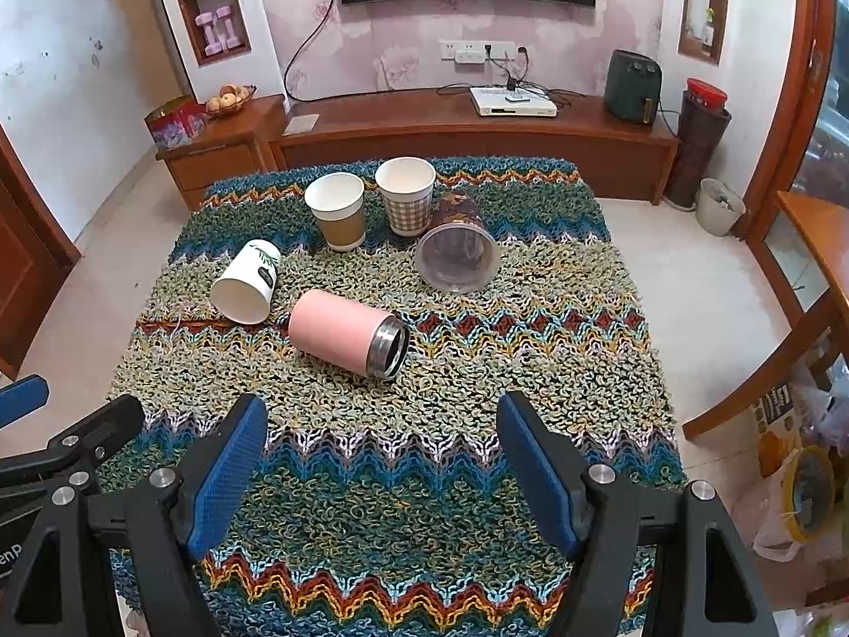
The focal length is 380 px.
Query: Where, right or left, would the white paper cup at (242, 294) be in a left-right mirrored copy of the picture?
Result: right
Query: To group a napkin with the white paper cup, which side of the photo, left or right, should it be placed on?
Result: left
